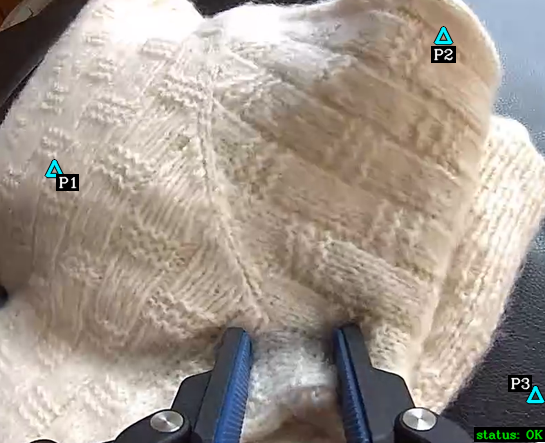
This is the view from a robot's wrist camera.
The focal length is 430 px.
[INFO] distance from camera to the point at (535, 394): 122 millimetres
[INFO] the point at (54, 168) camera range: 125 millimetres
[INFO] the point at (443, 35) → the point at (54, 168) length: 122 millimetres
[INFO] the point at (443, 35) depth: 96 millimetres
